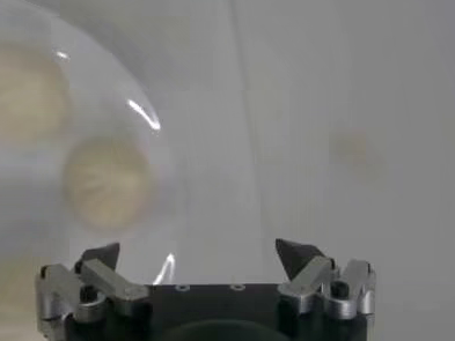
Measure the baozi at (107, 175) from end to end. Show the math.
Real size ≈ 8.6 cm
Endpoints: (107, 136), (107, 229)
Size in pixels = 229 - 136 = 93 px
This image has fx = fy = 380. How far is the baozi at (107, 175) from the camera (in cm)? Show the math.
Distance = focal length × real size / size in pixels = 380 × 8.6 / 93 = 35.1 cm
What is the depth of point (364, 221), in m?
0.457
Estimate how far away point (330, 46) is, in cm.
48.5
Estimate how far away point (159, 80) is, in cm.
43.5
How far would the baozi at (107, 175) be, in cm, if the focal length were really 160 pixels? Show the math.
Distance = focal length × real size / size in pixels = 160 × 8.6 / 93 = 14.8 cm
